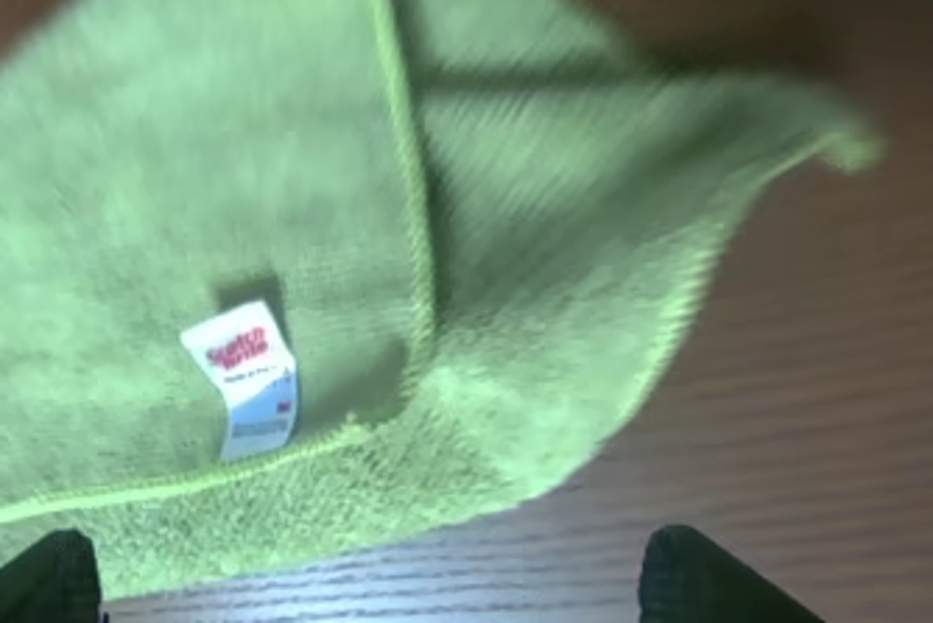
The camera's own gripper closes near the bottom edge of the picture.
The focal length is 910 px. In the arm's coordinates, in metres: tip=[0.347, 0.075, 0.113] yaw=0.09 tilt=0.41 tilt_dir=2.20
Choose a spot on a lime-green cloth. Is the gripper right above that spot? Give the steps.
Lime-green cloth: pixel (319, 113)
Going straight down, the gripper lands at: (473, 381)
Error right in the picture ≈ -0.038 m
Error up in the picture ≈ 0.064 m
Picture right, in the arm's axes = (cos(yaw), sin(yaw)) = (cos(0.09), sin(0.09)) = (0.996, 0.090)
Picture up, in the arm's axes = (-sin(yaw), cos(yaw)) = (-0.090, 0.996)
Move = error right × picture right + error up × picture up = -0.038 × (0.996, 0.090) + 0.064 × (-0.090, 0.996) = (-0.044, 0.060) m
Target = tip + move = (0.347, 0.075) + (-0.044, 0.060) = (0.303, 0.135) m
Length of the move = √((-0.044)² + 0.060²) = 0.074 m
Lined up (within 0.02 m)? 0.074 ≥ 0.02, so no
